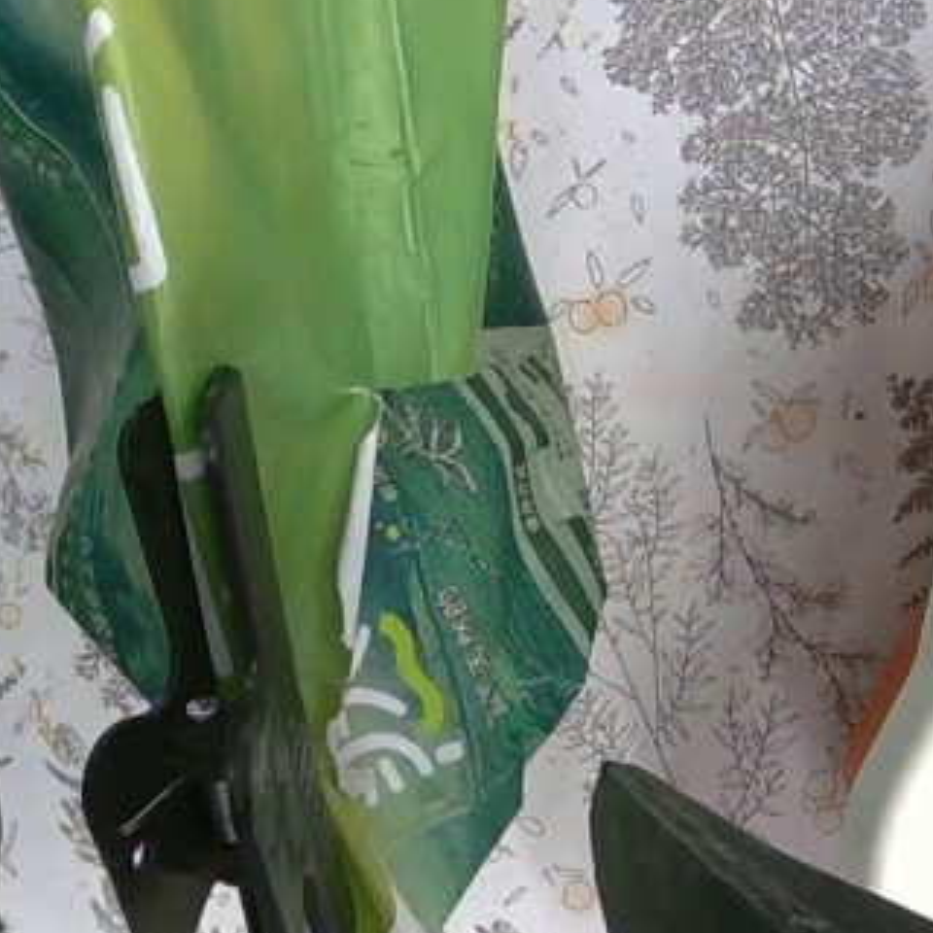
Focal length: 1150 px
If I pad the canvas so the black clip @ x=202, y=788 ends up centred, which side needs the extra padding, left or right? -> left
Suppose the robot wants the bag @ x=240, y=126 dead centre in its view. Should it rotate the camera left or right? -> left
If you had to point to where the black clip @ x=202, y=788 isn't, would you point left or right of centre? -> right
